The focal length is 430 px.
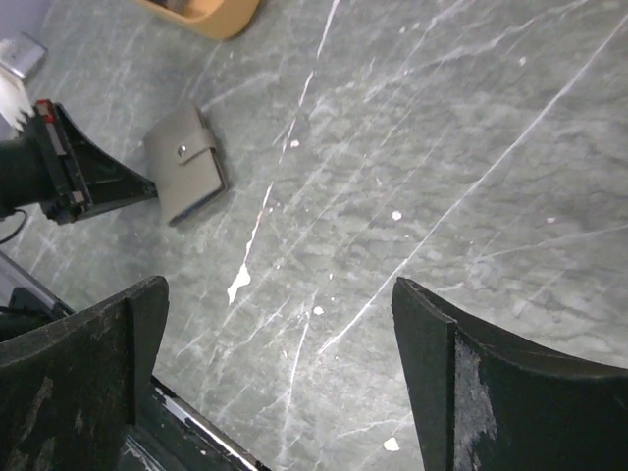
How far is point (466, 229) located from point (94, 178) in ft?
1.058

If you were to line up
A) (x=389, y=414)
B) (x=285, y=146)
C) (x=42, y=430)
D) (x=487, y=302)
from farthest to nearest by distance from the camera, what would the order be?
(x=285, y=146) → (x=389, y=414) → (x=487, y=302) → (x=42, y=430)

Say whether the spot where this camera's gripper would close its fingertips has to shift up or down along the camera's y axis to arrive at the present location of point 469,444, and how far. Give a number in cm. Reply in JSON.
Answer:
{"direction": "down", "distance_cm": 2.3}

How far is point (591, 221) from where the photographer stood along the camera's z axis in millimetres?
258

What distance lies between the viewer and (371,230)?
32.3 cm

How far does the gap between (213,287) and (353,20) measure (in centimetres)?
26.3

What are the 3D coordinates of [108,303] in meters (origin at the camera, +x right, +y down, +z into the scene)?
(-0.057, 0.019, 0.115)

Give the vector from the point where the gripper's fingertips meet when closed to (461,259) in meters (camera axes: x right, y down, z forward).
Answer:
(0.111, -0.002, 0.141)

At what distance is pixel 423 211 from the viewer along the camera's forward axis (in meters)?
0.306

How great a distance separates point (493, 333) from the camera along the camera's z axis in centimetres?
9.4

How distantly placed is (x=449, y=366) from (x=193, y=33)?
45.8 cm

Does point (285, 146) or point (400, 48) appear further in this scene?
point (285, 146)

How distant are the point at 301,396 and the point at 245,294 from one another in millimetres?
97

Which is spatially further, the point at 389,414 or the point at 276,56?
the point at 276,56

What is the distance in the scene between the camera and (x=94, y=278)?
0.477m

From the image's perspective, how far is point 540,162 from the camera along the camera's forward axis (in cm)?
27.5

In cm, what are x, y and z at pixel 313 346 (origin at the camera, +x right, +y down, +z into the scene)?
(-0.1, 8.7, 33.4)

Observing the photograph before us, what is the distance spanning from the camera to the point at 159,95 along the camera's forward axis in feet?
1.513

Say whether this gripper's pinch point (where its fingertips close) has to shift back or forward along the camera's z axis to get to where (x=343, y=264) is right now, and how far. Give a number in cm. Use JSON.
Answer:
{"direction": "forward", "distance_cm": 18.1}

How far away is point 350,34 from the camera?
35.4 centimetres

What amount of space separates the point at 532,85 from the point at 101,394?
0.300 meters

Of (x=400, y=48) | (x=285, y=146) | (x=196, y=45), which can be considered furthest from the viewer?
(x=196, y=45)

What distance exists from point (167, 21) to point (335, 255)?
34.4 centimetres

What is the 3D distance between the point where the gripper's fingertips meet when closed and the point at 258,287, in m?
0.222

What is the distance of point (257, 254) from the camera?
37.1cm

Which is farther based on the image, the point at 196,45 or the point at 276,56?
the point at 196,45

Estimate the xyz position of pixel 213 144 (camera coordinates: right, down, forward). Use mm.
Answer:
(-95, -85, 397)
